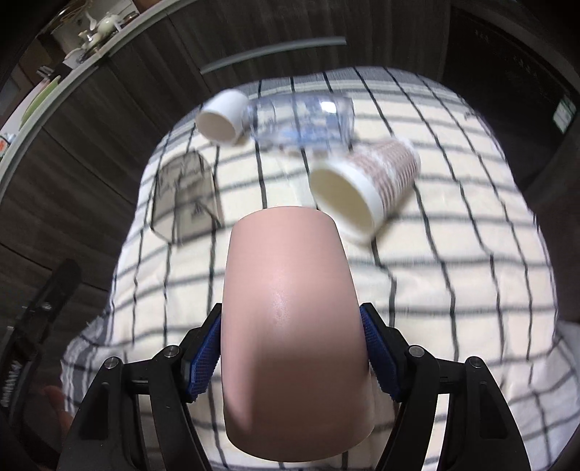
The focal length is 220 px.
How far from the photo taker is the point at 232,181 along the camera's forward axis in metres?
0.260

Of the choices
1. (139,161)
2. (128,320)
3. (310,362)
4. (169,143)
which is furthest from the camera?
(139,161)

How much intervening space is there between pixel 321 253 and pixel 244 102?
0.880 feet

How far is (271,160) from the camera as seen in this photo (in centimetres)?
26.0

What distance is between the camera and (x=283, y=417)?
6.3cm

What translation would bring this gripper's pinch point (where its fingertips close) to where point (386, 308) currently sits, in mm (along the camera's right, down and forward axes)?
(77, 14, 42)

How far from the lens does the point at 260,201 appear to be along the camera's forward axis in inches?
9.40

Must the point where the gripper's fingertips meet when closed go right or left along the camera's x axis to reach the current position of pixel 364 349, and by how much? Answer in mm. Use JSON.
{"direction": "right", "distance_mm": 29}

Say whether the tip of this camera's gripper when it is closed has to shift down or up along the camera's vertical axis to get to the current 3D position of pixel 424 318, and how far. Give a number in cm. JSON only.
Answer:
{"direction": "down", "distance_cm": 2.3}

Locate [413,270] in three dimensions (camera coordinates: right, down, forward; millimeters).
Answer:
(107, 19, 177)

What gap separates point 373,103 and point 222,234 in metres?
0.282

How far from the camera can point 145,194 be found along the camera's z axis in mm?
297

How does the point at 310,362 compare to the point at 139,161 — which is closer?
the point at 310,362

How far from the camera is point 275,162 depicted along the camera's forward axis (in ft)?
0.844

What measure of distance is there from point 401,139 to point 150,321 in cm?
32.8

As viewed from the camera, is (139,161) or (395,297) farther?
(139,161)

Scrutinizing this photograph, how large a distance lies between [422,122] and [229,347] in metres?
0.337

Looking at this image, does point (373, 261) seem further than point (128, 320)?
No

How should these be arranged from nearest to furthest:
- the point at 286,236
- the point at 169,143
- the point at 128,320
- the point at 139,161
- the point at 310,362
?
the point at 310,362
the point at 286,236
the point at 128,320
the point at 169,143
the point at 139,161

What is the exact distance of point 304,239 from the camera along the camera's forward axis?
9.4 centimetres

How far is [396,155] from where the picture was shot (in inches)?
6.35

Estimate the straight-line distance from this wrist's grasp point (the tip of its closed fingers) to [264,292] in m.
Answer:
0.050

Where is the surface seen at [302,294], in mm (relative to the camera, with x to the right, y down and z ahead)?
(3, 17, 83)

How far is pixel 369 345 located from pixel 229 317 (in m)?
0.062

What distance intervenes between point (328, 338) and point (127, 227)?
40.99 inches

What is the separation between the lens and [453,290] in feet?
0.529

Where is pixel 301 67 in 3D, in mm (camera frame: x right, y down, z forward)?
(32, -719, 670)
